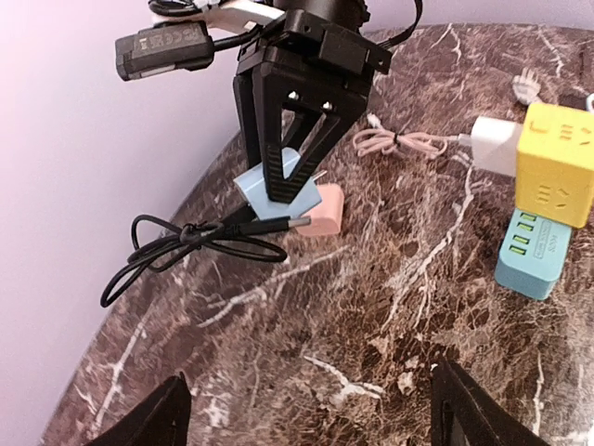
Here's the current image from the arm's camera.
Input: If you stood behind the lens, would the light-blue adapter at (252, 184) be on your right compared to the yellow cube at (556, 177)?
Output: No.
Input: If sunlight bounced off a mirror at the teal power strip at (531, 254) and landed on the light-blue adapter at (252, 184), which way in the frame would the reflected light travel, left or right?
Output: Left.
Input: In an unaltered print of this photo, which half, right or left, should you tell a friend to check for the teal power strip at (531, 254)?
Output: Right.
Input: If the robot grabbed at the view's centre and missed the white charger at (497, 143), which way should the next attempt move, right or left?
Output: Right.
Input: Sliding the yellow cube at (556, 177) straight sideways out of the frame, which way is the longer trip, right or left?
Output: Left.
